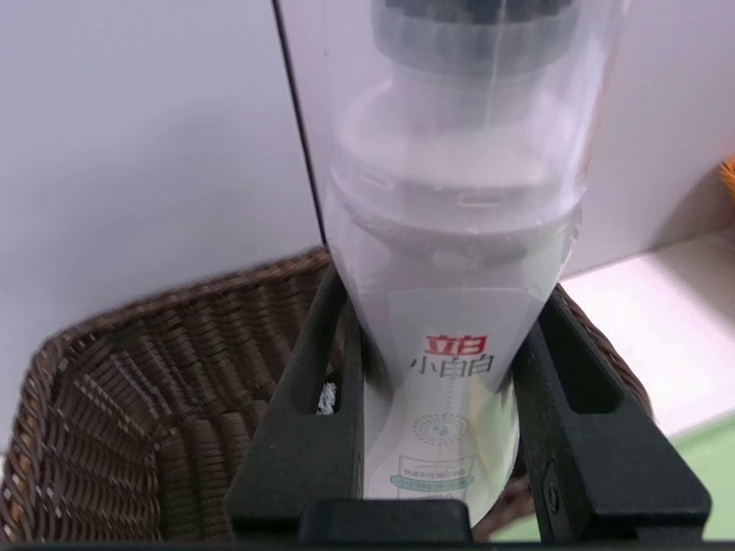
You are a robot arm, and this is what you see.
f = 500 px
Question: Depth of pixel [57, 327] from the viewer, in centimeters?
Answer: 31.3 centimeters

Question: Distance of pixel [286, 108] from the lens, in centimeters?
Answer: 27.2 centimeters

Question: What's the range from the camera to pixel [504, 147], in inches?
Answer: 3.6 inches

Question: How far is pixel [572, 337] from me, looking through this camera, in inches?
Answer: 4.9 inches

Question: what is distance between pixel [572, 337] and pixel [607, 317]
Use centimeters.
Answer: 30.7 centimeters

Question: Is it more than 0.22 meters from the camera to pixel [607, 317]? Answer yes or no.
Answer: yes

